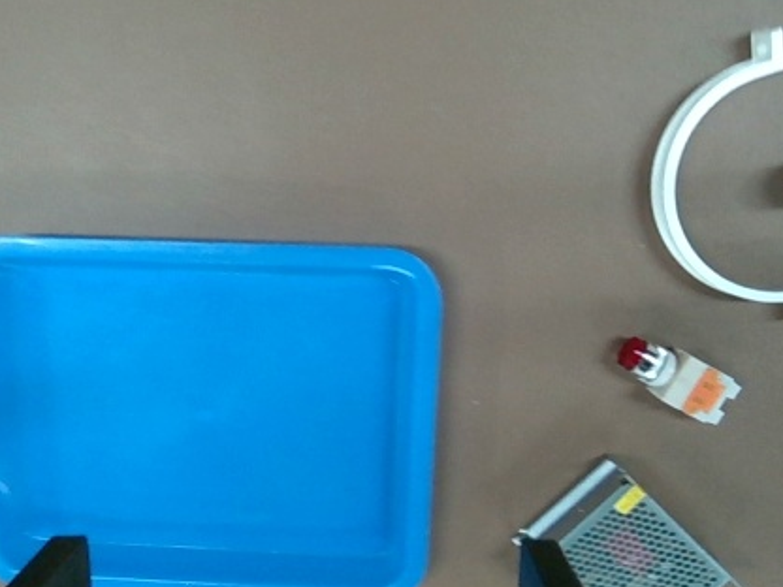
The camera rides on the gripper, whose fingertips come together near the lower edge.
Question: What's the horizontal offset of the blue tray located at <213, 409> from the tool tip in this view (cm)? Tell me briefly.
Answer: About 9.1 centimetres left, I think.

Question: fingertips to the blue tray located at <213, 409>, forward component along the gripper's axis only (cm)? Tell me briefly.
Answer: About 37.1 centimetres along the axis.

